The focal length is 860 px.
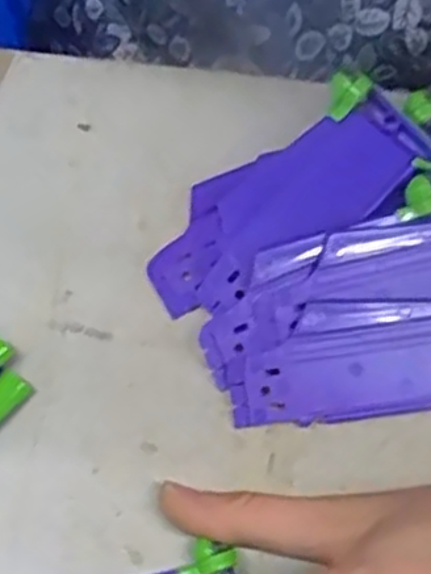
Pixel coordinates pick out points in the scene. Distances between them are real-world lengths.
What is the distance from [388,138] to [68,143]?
111mm

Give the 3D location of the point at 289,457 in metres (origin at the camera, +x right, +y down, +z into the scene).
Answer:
(0.024, 0.054, 0.271)

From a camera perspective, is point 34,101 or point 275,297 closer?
point 275,297

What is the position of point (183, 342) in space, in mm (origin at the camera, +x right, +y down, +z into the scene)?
(-11, 19, 287)

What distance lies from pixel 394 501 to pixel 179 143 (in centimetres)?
14.7

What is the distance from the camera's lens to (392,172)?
29.2 centimetres

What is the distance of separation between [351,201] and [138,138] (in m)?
0.08

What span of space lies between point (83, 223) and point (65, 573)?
11.9 cm

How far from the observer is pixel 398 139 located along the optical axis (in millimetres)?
296

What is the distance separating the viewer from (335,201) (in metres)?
0.29

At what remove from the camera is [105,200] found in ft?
1.00

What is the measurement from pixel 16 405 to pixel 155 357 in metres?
0.05

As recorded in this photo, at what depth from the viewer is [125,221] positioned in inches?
11.91

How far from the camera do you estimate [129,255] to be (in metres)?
0.30

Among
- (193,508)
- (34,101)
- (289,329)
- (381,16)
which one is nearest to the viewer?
(193,508)

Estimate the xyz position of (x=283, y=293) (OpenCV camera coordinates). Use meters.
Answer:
(0.022, 0.003, 0.280)

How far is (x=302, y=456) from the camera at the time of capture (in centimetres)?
27.1

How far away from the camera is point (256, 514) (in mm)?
247

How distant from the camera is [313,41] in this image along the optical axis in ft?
1.40

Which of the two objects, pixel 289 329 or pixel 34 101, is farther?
pixel 34 101

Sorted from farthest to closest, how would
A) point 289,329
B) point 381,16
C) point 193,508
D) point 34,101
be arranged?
point 381,16, point 34,101, point 289,329, point 193,508

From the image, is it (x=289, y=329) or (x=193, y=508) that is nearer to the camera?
(x=193, y=508)
